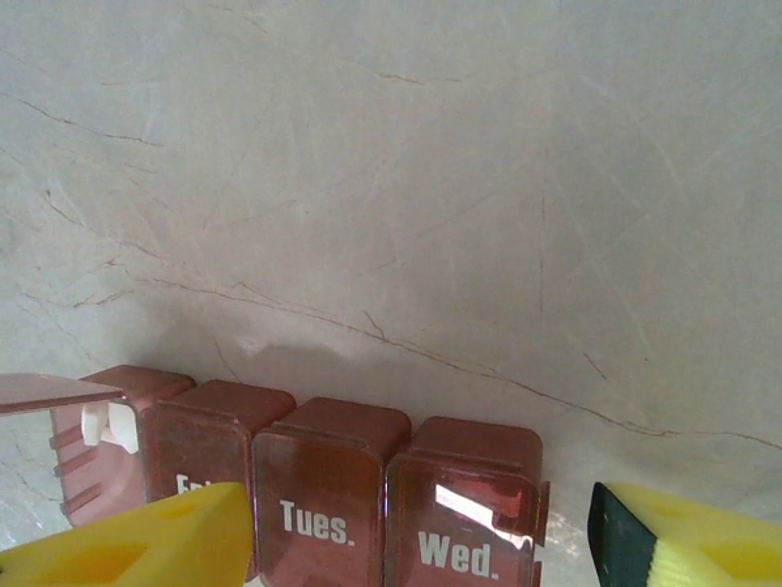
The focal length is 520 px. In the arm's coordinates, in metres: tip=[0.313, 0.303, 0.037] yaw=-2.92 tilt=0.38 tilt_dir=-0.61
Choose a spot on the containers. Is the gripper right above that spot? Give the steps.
Containers: pixel (340, 503)
Going straight down, the gripper lands at: (422, 505)
Error right in the image: about -0.017 m
Error up in the image: about -0.002 m
Image right, in the arm's axes = (cos(yaw), sin(yaw)) = (cos(-2.92), sin(-2.92)) = (-0.976, -0.220)
Image up, in the arm's axes = (-sin(yaw), cos(yaw)) = (0.220, -0.976)
Move = error right * image right + error up * image up = -0.017 * (-0.976, -0.220) + (-0.002) * (0.220, -0.976) = (0.016, 0.006) m
Target = tip + move = (0.313, 0.303) + (0.016, 0.006) = (0.329, 0.309) m
Distance to move = sqrt(0.016^2 + 0.006^2) = 0.017 m
Lined up (within 0.02 m)? 0.017 < 0.02, so yes
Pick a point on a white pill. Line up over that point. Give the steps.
White pill: pixel (105, 426)
Going straight down, the gripper lands at: (422, 505)
Error right in the image: about -0.078 m
Error up in the image: about 0.005 m
Image right, in the arm's axes = (cos(yaw), sin(yaw)) = (cos(-2.92), sin(-2.92)) = (-0.976, -0.220)
Image up, in the arm's axes = (-sin(yaw), cos(yaw)) = (0.220, -0.976)
Move = error right * image right + error up * image up = -0.078 * (-0.976, -0.220) + 0.005 * (0.220, -0.976) = (0.077, 0.012) m
Target = tip + move = (0.313, 0.303) + (0.077, 0.012) = (0.390, 0.315) m
Distance to move = sqrt(0.077^2 + 0.012^2) = 0.078 m
Already lined up (within 0.02 m)? 0.078 >= 0.02, so no
